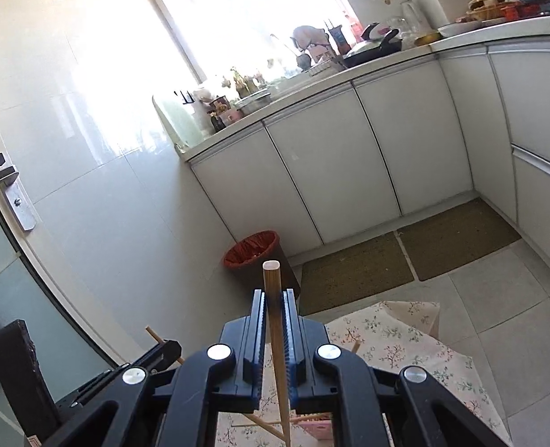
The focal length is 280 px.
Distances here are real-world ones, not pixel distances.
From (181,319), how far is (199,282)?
19.0 cm

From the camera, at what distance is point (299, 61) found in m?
1.449

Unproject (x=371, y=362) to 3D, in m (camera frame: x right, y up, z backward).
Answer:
(0.198, -0.285, -0.491)

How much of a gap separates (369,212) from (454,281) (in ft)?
1.696

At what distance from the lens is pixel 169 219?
3.227 feet

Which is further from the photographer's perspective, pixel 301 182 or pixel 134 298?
pixel 301 182

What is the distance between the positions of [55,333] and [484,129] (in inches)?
54.00

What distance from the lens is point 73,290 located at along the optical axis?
1.422 feet

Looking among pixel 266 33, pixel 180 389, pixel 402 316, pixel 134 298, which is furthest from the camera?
pixel 266 33

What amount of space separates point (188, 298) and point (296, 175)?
67.2cm

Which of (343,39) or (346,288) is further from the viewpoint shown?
(343,39)

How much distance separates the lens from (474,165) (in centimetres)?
96.5

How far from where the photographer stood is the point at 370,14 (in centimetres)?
119.5

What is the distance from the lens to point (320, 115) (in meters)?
1.044

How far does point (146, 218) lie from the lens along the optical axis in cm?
87.1

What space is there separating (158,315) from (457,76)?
1349 mm

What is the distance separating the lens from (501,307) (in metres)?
0.620

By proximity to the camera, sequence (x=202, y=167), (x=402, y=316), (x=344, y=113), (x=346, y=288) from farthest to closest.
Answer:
(x=202, y=167), (x=346, y=288), (x=344, y=113), (x=402, y=316)

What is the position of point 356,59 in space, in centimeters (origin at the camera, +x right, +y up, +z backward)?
(37.1, 74.9, -105.5)

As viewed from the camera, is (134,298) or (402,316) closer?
(402,316)

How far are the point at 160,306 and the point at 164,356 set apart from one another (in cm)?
66.9

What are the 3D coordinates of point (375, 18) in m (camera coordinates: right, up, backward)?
(0.585, 1.207, -1.197)

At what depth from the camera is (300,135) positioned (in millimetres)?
1095
